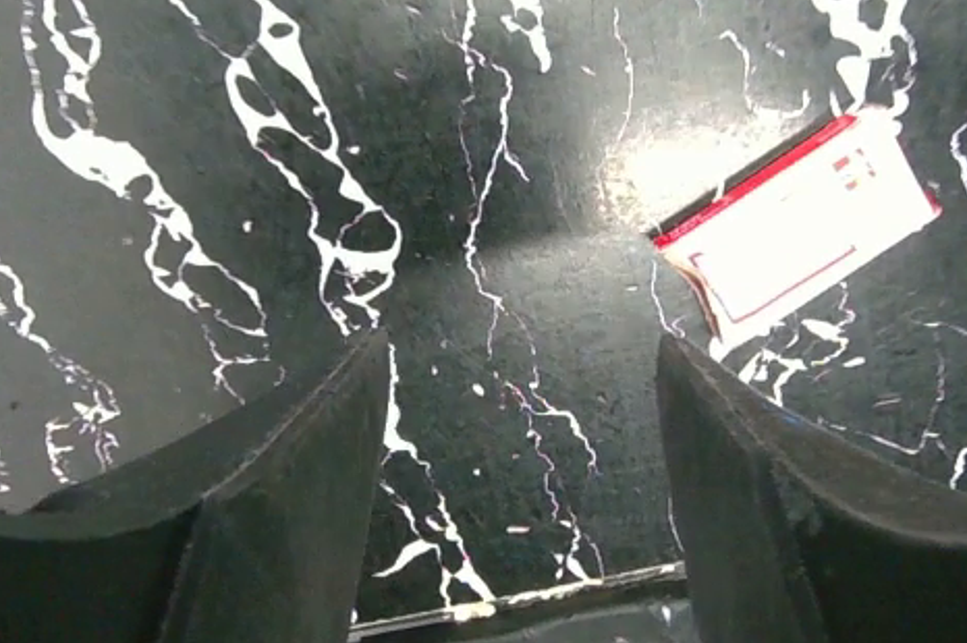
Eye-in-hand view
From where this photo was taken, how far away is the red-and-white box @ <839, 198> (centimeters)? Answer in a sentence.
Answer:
From the viewpoint of this photo, the red-and-white box @ <839, 198> is 23.3 cm away.
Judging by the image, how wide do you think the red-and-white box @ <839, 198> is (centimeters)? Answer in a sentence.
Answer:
The width of the red-and-white box @ <839, 198> is 4.1 cm.
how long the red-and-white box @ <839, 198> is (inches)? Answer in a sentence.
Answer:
The length of the red-and-white box @ <839, 198> is about 2.7 in.
